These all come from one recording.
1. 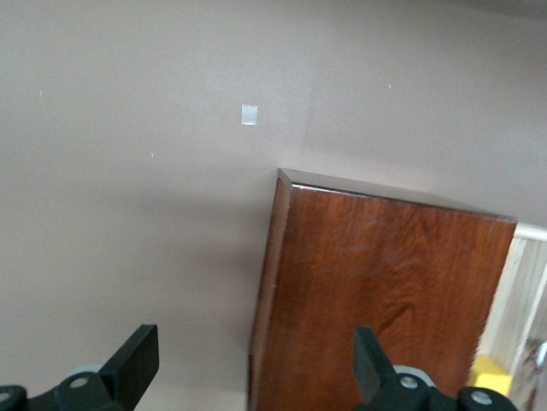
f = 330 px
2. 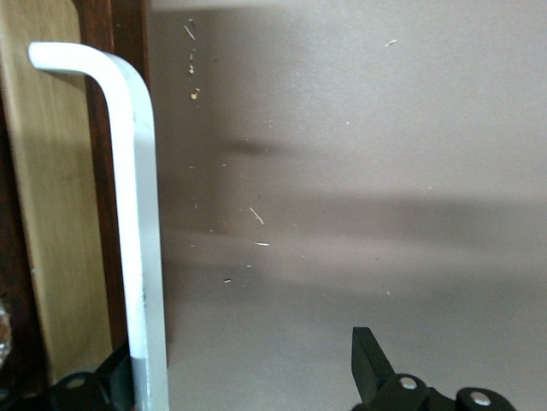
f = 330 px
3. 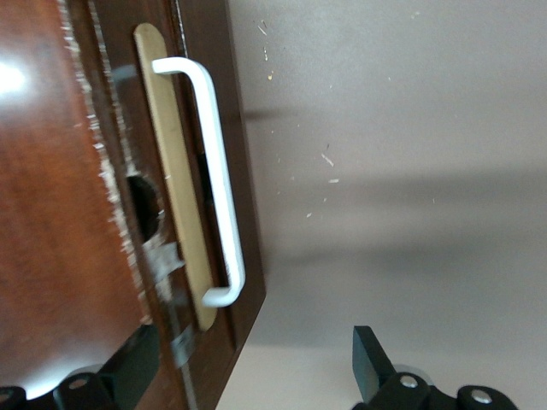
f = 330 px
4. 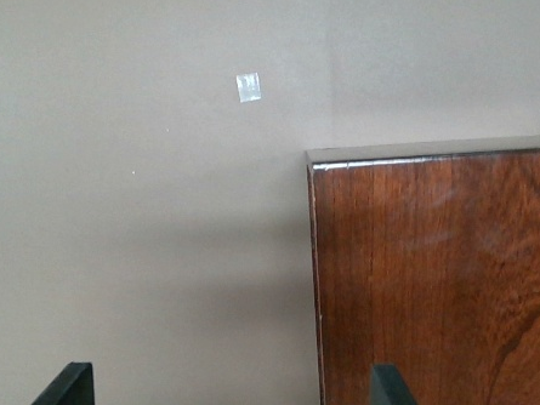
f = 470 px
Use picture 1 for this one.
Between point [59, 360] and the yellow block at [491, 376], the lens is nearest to the yellow block at [491, 376].
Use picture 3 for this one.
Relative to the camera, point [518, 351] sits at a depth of 36.2 centimeters.
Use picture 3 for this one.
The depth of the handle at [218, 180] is 20.1 centimeters.
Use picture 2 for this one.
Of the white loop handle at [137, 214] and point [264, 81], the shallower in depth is the white loop handle at [137, 214].
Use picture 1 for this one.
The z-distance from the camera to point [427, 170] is 56.2 centimeters.
